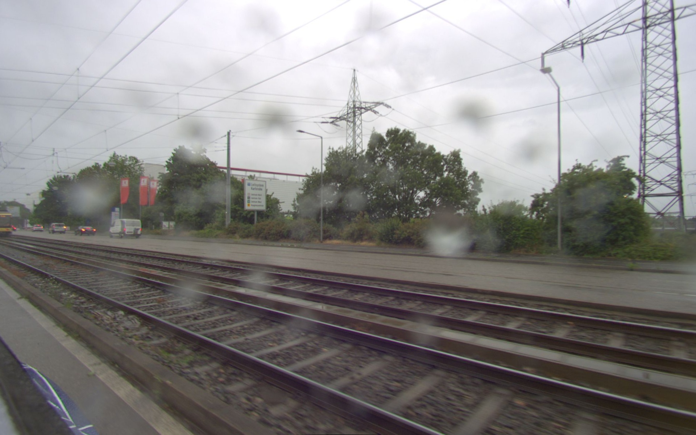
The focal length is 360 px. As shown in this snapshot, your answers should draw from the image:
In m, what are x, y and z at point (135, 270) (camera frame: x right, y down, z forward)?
(-6.79, 1.75, 11.86)

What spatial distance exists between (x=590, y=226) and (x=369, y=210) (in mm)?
18370

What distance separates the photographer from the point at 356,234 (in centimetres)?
2745

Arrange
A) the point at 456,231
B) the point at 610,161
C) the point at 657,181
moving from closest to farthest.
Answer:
the point at 456,231, the point at 610,161, the point at 657,181

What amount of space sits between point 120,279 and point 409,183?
87.2 feet

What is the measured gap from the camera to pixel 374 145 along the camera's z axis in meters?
35.2

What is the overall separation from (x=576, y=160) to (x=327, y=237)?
1936 centimetres

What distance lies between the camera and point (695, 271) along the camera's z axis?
12628 mm

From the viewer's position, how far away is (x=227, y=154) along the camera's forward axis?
131ft

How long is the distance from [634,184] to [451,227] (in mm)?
13307

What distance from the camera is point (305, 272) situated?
11.2 metres

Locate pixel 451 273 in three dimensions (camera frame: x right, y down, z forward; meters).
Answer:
(3.57, 1.82, 11.87)

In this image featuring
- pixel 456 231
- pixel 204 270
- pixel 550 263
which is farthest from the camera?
pixel 456 231

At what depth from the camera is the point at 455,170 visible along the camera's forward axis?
36.5m

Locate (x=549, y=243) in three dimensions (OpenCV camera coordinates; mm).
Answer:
(10905, 1367, 19121)

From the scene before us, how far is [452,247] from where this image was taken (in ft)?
72.7

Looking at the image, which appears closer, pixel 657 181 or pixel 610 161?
pixel 610 161

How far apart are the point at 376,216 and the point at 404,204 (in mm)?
3624

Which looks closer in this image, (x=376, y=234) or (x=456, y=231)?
(x=456, y=231)

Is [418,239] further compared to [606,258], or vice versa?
[418,239]

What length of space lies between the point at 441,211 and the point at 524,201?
1572cm

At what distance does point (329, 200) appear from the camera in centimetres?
3635

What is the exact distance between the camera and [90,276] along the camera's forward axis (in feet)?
37.8
